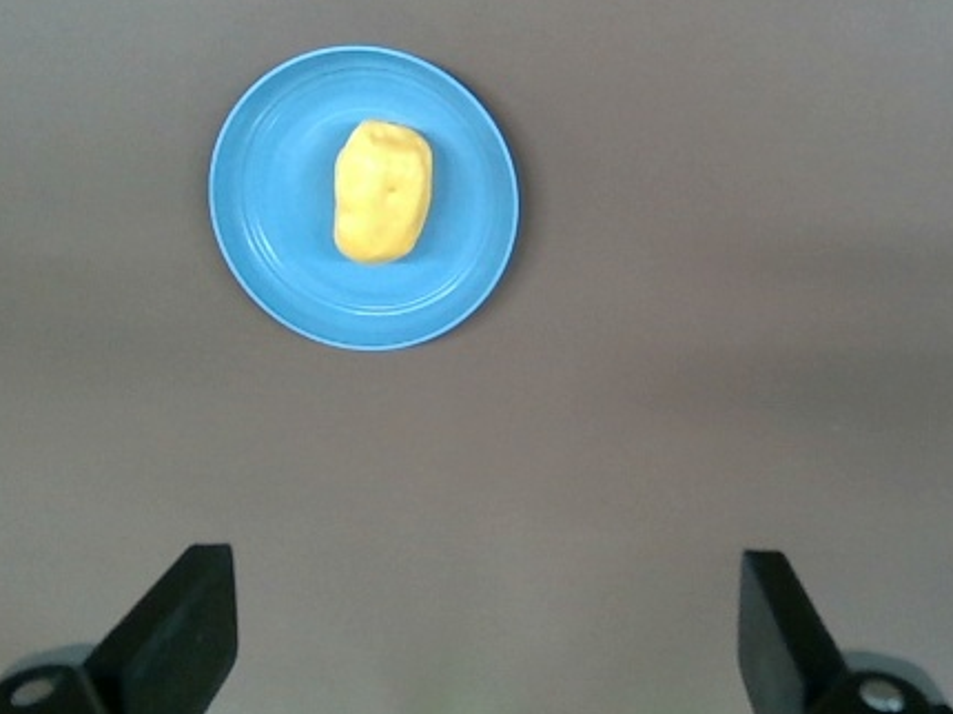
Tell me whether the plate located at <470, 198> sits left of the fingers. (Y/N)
Y

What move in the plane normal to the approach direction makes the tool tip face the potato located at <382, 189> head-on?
Left by 8.9 cm, up by 5.8 cm

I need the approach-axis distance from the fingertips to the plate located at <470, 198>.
Around 41.4 cm

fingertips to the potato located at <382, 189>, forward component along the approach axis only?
Around 36.7 cm

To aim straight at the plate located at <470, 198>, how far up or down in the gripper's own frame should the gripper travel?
Up by 5.1 cm

